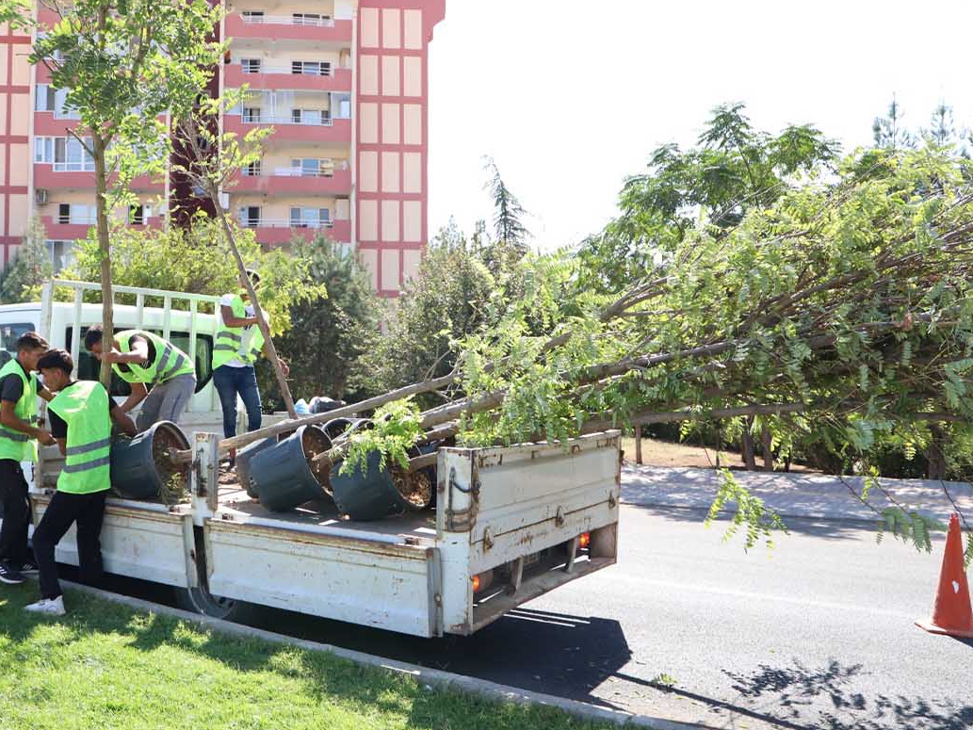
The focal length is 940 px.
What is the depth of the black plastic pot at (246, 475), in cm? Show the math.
Edges: (271, 437), (250, 497)
Real size ~ 42.6 cm
Size in pixels = sqrt((271 - 250)**2 + (497 - 437)**2) = 64 px
Depth = focal length * real size / size in pixels = 940 * 42.6 / 64 = 625.7 cm
